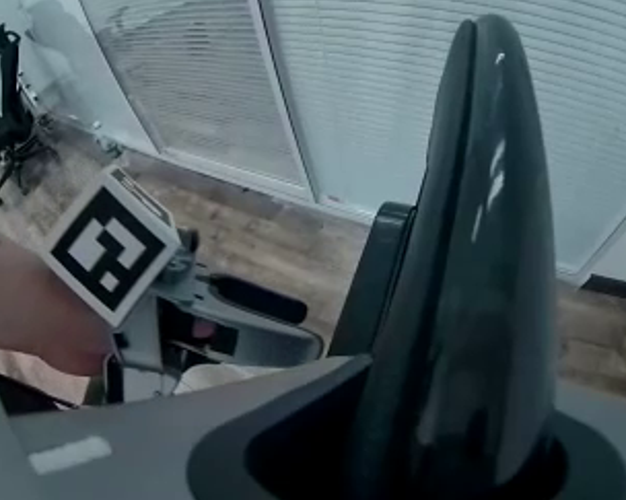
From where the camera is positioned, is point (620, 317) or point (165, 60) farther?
point (165, 60)

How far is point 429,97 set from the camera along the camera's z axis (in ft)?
2.283

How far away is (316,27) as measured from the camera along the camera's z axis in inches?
28.14

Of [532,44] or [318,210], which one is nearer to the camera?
[532,44]

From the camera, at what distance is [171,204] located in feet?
5.424

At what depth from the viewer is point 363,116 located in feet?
2.860

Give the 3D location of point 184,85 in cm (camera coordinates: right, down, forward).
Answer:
(-57.2, -65.2, 122.9)

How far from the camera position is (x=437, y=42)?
567mm

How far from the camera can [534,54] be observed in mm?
454

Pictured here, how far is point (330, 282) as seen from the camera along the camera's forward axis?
47.18 inches

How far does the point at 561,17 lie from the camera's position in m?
0.363

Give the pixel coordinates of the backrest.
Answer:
[476,225]

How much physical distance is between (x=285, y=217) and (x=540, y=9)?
3.999 feet

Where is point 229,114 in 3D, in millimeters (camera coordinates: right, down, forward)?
(-354, -523, 1215)

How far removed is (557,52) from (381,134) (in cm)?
54.8

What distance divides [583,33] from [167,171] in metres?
1.993

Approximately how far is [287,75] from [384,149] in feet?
1.256

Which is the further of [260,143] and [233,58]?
[260,143]
